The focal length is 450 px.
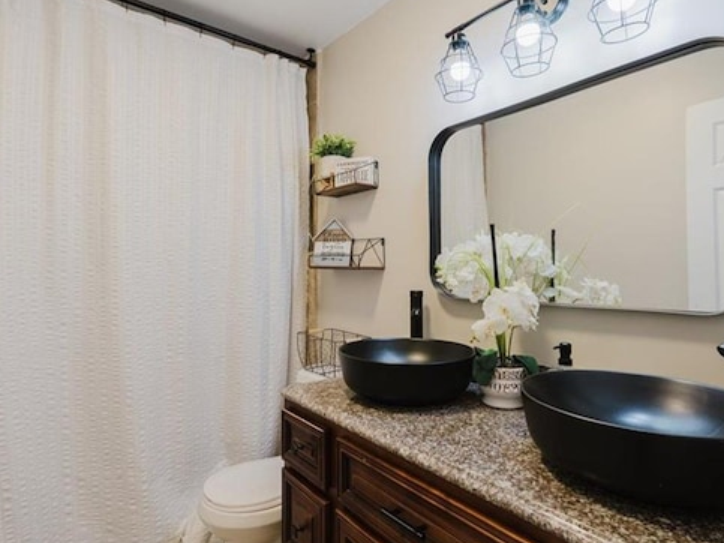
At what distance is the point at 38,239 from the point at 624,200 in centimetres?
198

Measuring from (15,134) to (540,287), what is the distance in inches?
75.6

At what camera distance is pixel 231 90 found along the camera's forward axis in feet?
7.08

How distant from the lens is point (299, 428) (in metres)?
1.39

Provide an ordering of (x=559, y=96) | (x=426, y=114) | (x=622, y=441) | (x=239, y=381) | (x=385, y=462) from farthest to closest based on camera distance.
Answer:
1. (x=239, y=381)
2. (x=426, y=114)
3. (x=559, y=96)
4. (x=385, y=462)
5. (x=622, y=441)

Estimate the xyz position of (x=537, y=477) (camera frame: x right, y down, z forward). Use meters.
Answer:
(0.33, 0.38, 0.84)

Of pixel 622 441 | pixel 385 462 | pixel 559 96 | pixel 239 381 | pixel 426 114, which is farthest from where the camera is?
pixel 239 381

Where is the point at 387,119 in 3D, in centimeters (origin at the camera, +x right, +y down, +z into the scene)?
(12, -68, 196)

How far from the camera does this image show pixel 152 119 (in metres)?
1.95

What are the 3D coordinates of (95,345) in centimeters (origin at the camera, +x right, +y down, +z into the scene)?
(-105, 29, 181)

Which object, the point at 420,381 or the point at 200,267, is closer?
the point at 420,381

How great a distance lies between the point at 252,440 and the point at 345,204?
1.22m

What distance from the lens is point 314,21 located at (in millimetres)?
2149

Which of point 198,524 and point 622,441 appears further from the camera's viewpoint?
point 198,524

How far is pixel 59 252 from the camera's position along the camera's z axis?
1.74 meters

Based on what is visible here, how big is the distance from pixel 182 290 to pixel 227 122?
2.71ft

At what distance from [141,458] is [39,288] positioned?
78 centimetres

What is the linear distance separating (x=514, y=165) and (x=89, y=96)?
5.54ft

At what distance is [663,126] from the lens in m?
1.11

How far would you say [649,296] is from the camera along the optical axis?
44.7 inches

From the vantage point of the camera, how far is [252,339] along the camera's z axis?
2175 mm

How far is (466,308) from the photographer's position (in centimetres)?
162

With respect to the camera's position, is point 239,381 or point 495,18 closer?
point 495,18
